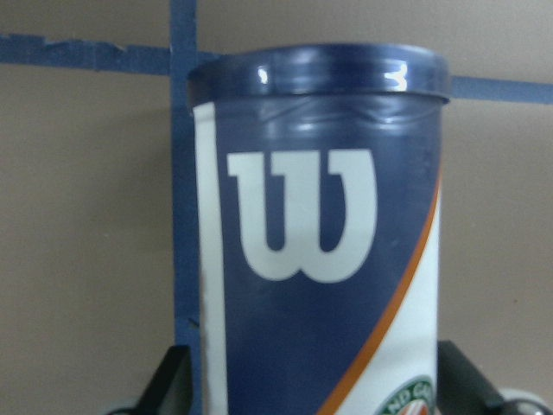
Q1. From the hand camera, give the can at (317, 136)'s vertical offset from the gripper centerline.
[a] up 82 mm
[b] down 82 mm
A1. a

